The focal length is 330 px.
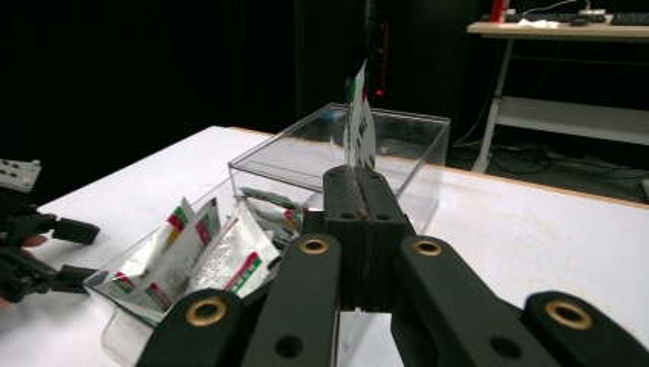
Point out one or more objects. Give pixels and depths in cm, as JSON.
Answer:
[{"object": "box", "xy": [406, 138], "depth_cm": 39.0}, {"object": "sachets", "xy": [221, 256], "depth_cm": 22.8}]

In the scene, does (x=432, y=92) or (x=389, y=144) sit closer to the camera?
(x=389, y=144)

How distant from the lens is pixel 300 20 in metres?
1.445

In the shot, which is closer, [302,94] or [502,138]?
[302,94]

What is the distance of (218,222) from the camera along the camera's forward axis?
25.8 centimetres

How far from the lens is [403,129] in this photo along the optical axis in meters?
0.385

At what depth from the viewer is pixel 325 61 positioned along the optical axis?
1.555m

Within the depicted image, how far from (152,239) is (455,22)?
1.710m

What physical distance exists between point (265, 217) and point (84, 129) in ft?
3.313

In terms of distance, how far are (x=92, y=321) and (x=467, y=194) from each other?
43.0 cm

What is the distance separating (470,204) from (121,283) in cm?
37.4

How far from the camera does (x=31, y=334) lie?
0.935ft

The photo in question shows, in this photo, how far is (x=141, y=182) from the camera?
1.656 ft

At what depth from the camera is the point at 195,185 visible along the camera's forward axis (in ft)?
1.605

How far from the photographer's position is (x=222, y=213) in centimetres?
28.3

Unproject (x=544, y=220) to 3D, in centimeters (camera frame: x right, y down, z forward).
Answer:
(25.4, 4.4, 38.1)

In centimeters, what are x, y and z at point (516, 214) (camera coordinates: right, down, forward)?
(22.8, 3.8, 39.2)

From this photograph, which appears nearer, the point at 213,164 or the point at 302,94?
the point at 213,164
